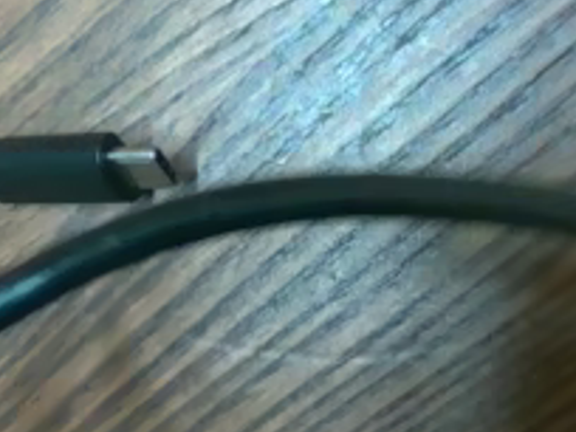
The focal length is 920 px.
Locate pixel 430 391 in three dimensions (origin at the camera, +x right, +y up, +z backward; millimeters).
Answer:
(19, -23, -124)

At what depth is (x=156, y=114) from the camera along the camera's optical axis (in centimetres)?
13.1

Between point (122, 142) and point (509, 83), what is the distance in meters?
0.053

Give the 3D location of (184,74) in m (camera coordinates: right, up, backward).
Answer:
(-0.015, 0.020, -0.130)

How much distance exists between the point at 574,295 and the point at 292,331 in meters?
0.037

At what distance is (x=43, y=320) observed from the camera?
0.135m

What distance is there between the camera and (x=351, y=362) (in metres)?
0.126

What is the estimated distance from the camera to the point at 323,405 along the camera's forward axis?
12.7 cm

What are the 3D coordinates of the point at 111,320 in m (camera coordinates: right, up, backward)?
(-0.026, -0.015, -0.133)

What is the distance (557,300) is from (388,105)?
0.033 meters

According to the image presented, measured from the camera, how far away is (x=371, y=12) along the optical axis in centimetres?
12.5

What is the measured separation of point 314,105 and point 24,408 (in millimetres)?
63

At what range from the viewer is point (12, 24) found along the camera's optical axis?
136 mm

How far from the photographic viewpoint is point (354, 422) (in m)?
0.126

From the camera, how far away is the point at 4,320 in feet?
0.448

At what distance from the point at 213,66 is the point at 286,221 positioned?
0.94 inches

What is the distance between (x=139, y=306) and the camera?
13.2 cm

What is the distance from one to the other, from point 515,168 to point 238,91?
38 millimetres
